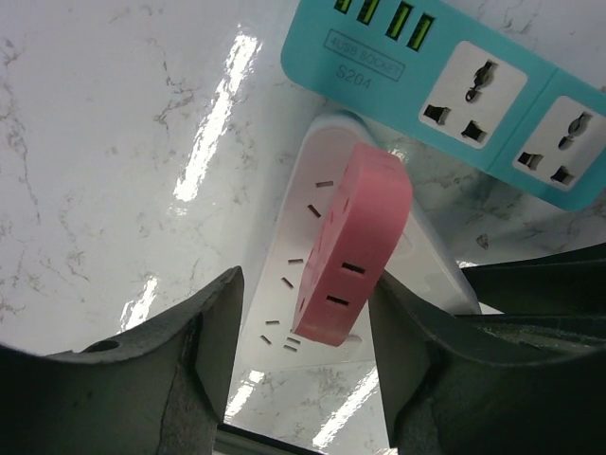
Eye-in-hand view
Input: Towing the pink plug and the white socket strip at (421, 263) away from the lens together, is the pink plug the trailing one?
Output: yes
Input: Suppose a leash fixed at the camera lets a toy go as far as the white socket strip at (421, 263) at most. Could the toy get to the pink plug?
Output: yes
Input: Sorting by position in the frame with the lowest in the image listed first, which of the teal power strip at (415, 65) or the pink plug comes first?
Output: the pink plug
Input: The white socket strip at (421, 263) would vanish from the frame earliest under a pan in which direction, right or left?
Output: left
